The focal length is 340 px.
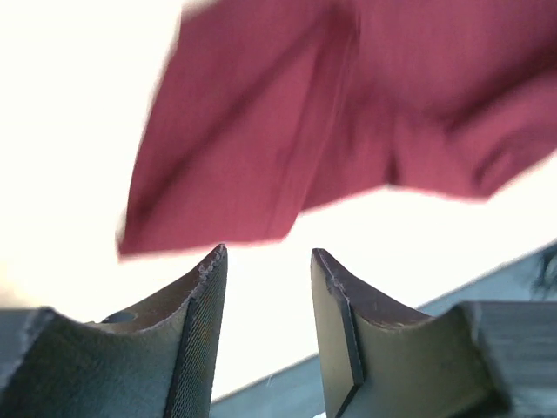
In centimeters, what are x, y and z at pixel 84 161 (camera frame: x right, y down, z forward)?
(-13.1, -3.3, 22.9)

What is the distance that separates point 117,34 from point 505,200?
346 mm

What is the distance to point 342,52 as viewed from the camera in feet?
0.743

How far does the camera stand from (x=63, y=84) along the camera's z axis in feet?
0.671

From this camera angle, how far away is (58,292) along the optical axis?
0.273 m

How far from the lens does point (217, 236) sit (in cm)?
27.6

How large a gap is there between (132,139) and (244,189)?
0.085m

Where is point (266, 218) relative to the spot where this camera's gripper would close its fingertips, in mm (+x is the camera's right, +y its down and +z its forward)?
(-7, -12, 128)

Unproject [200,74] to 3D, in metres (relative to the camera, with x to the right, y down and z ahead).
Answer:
(-0.050, -0.087, 0.217)

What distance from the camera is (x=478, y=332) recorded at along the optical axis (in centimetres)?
3.4

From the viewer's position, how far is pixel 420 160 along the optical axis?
0.919 ft

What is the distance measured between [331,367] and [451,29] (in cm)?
24.2

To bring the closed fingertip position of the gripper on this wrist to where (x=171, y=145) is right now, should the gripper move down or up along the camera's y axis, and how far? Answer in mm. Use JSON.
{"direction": "up", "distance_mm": 63}

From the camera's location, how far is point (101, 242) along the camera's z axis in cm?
26.0

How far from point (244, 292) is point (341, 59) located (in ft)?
0.682

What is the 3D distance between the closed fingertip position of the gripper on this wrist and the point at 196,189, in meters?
0.123

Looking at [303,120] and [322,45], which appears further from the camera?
[303,120]

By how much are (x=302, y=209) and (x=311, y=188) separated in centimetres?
2.0

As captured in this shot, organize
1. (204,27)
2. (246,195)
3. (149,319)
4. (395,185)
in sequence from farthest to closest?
(395,185), (246,195), (204,27), (149,319)

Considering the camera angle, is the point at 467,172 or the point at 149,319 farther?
the point at 467,172

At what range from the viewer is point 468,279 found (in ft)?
1.201

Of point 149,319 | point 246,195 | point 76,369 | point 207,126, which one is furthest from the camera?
point 246,195

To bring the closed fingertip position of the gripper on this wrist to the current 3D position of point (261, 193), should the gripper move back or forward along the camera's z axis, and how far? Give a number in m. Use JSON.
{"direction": "forward", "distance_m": 0.117}

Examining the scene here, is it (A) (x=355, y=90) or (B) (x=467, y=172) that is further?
(B) (x=467, y=172)

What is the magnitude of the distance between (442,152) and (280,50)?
0.517 feet

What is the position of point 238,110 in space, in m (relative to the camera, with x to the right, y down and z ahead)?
(-0.028, -0.068, 0.232)

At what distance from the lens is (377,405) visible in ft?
0.209
